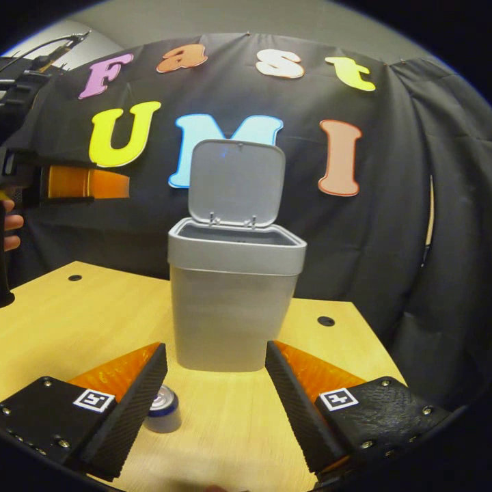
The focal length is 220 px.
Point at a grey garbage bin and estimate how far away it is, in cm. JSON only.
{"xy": [236, 257], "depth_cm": 27.0}
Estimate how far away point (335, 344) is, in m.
0.44
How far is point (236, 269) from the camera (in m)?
0.28
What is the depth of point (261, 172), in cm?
41.4
